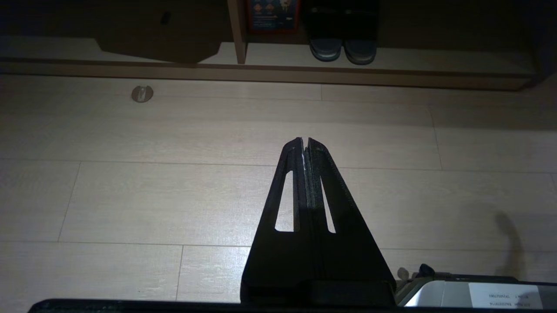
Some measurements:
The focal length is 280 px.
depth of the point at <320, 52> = 28.8 in
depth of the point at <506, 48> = 30.5 in
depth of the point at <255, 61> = 29.2 in
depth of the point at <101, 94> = 30.4 in
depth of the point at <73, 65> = 29.1 in
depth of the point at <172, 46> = 29.5 in
